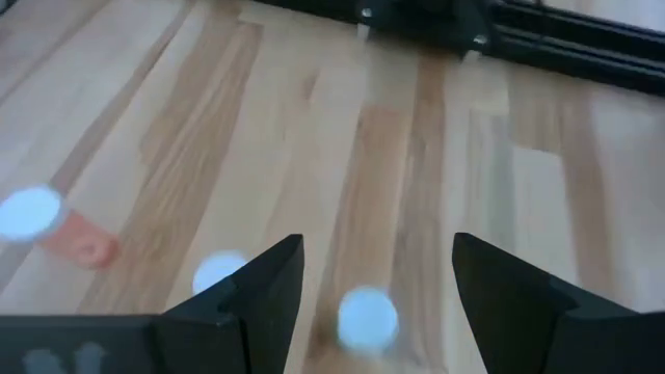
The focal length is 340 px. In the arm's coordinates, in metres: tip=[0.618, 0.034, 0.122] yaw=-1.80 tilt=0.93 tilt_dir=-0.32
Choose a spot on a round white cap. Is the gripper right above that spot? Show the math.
Round white cap: pixel (368, 325)
Where the gripper would land: (329, 318)
Error right in the image ≈ 0.011 m
Error up in the image ≈ -0.015 m
Image right, in the arm's axes = (cos(yaw), sin(yaw)) = (cos(-1.80), sin(-1.80)) = (-0.227, -0.974)
Image up, in the arm's axes = (-sin(yaw), cos(yaw)) = (0.974, -0.227)
Move = error right * image right + error up * image up = 0.011 * (-0.227, -0.974) + (-0.015) * (0.974, -0.227) = (-0.017, -0.007) m
Goal = tip + move = (0.618, 0.034) + (-0.017, -0.007) = (0.601, 0.027) m
Distance to move = sqrt((-0.017)^2 + (-0.007)^2) = 0.018 m
Lined up (within 0.02 m)? 0.018 < 0.02, so yes
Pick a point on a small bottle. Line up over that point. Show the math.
Small bottle: pixel (40, 221)
Where the gripper would land: (329, 318)
Error right in the image ≈ -0.139 m
Error up in the image ≈ 0.025 m
Image right, in the arm's axes = (cos(yaw), sin(yaw)) = (cos(-1.80), sin(-1.80)) = (-0.227, -0.974)
Image up, in the arm's axes = (-sin(yaw), cos(yaw)) = (0.974, -0.227)
Move = error right * image right + error up * image up = -0.139 * (-0.227, -0.974) + 0.025 * (0.974, -0.227) = (0.056, 0.130) m
Goal = tip + move = (0.618, 0.034) + (0.056, 0.130) = (0.674, 0.164) m
Distance to move = sqrt(0.056^2 + 0.130^2) = 0.142 m
Lined up before moving (within 0.02 m)? 0.142 >= 0.02, so no
